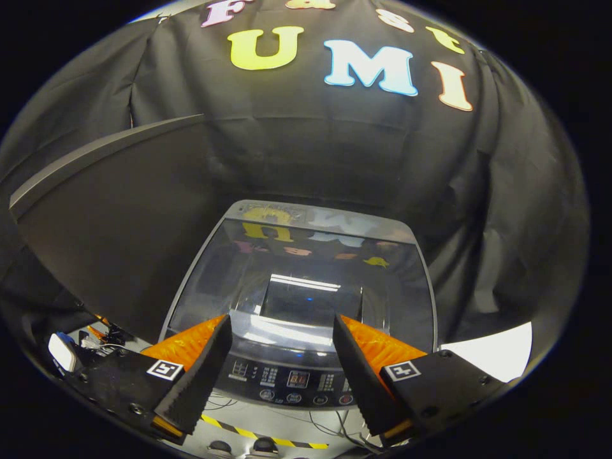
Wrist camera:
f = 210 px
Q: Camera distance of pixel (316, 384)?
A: approximately 16.8 cm
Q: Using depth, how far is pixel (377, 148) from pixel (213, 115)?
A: approximately 65.7 cm
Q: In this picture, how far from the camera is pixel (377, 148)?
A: approximately 70.1 cm
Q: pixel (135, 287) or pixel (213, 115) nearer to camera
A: pixel (135, 287)
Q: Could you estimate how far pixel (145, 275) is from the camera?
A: approximately 21.7 cm
